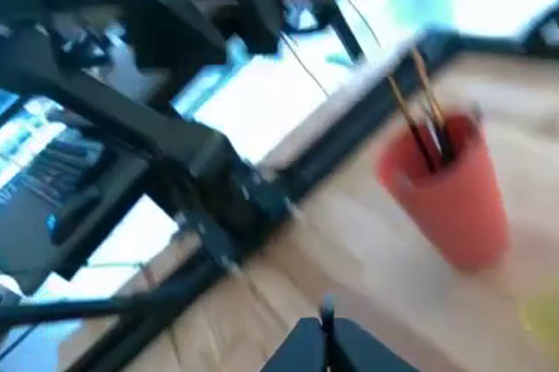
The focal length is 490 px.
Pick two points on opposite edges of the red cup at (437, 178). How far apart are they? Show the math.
Real size ≈ 12.6 cm
Edge pixels: (422, 127), (464, 270)
Apparent size = √((464 - 422)² + (270 - 127)²) = 149 px
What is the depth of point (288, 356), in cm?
8.2
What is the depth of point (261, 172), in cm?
72.2
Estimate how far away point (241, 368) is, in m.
0.513
